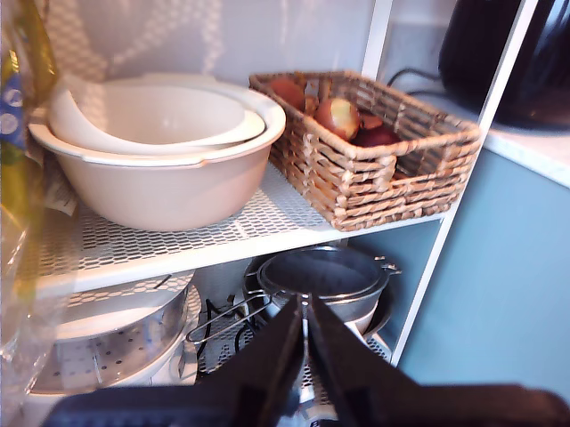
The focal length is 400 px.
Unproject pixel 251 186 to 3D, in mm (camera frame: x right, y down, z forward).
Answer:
(-46, -38, 429)

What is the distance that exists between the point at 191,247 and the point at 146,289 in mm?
82

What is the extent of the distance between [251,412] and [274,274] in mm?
634

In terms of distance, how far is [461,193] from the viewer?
54.2cm

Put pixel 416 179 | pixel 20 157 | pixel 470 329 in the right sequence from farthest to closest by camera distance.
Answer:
pixel 470 329 → pixel 416 179 → pixel 20 157

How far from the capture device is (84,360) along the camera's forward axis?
0.436m

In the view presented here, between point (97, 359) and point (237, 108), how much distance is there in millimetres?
318

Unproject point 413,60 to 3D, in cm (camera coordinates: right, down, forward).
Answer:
(20.9, -28.6, 71.3)

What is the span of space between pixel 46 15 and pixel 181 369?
49.5 cm

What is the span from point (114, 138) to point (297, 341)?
296 millimetres

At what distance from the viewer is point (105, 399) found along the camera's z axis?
5.6 cm

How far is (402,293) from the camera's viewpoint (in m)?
0.704

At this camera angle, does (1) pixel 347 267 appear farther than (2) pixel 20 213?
Yes

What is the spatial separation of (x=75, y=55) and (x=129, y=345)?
369mm

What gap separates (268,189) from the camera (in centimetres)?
53.9

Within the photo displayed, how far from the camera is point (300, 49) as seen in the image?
64.2 centimetres

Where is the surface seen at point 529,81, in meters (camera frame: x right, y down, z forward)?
(0.301, -0.181, 0.520)

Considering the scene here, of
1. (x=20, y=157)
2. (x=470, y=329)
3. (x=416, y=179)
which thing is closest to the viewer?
(x=20, y=157)

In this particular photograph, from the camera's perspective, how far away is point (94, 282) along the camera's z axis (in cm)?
37.8

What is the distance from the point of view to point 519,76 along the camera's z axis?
0.522m

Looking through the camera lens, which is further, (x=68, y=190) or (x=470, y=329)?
(x=470, y=329)

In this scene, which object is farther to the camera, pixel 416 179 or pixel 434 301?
pixel 434 301

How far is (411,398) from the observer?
5.5cm
